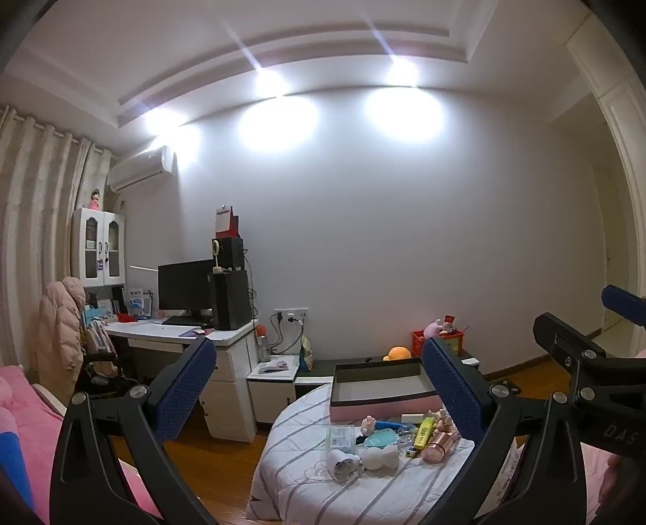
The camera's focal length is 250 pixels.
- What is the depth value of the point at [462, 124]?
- 1.59 metres
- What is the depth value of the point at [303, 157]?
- 1.72 metres
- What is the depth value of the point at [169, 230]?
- 1.85 metres
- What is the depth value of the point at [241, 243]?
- 1.63 metres
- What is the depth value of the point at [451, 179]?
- 1.61 metres
